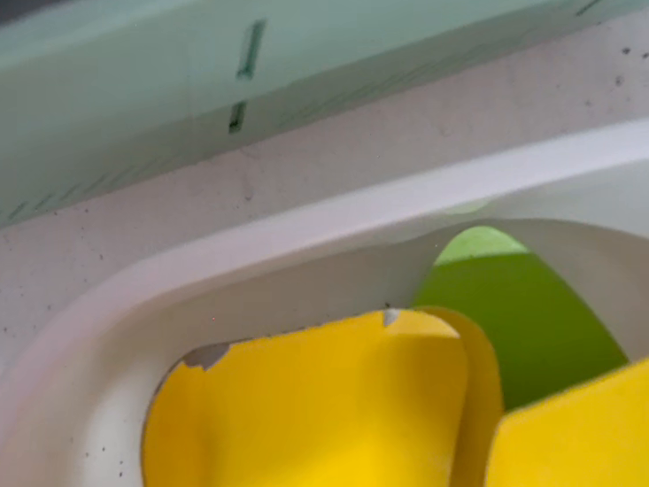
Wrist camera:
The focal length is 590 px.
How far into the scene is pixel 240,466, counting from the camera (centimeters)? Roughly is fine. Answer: 12 centimeters
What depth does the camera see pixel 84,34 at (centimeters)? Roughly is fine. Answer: 6 centimeters
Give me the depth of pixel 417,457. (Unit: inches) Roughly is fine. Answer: 5 inches
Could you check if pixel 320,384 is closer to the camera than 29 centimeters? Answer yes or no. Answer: Yes
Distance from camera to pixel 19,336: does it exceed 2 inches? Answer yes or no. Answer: Yes
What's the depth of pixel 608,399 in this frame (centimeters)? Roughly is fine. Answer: 12 centimeters
